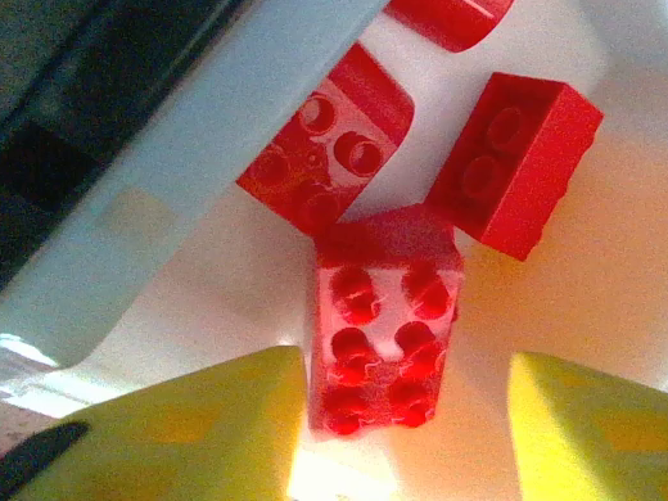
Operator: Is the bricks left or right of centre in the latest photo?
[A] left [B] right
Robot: [B] right
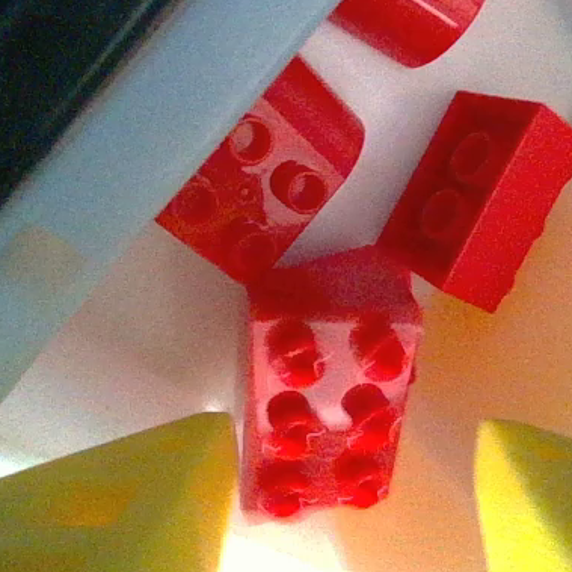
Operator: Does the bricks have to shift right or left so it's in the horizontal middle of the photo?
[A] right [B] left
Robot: [B] left
